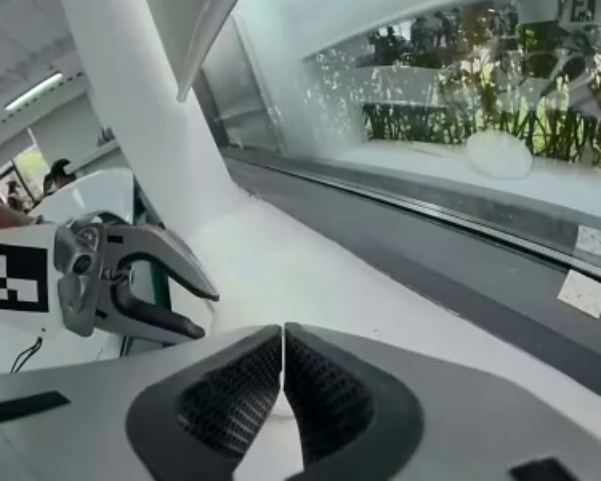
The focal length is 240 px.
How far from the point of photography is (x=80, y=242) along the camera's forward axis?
0.16m

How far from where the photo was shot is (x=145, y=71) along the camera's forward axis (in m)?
0.40

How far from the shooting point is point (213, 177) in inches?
22.93

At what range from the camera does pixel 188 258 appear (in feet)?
0.68

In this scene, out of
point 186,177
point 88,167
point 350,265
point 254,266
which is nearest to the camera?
point 350,265

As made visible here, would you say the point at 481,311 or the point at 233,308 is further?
the point at 233,308

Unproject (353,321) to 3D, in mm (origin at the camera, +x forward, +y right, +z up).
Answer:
(275, 61, -93)

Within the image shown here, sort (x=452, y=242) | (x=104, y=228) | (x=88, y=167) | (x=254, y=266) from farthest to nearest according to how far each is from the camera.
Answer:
(x=88, y=167), (x=254, y=266), (x=452, y=242), (x=104, y=228)

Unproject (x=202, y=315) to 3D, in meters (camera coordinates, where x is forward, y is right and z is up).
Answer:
(0.353, -0.147, -0.118)

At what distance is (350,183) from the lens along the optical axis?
0.43 metres

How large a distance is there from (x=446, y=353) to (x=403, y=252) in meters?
0.11

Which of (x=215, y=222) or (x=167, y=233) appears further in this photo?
(x=215, y=222)

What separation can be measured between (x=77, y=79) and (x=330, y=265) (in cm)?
693.2

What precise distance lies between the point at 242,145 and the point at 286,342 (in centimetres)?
115.0

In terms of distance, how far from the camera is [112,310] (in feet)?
0.60

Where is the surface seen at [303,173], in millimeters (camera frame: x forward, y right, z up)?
(550, 9, 155)

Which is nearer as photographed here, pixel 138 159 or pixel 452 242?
pixel 452 242

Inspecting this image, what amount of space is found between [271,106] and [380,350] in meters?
0.81

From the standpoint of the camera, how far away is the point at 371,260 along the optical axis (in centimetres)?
32.8

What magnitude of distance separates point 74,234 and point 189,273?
0.357ft

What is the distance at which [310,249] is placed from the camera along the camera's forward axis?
0.40 metres

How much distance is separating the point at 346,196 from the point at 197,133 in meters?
0.39

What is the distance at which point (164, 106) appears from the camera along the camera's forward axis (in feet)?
1.50
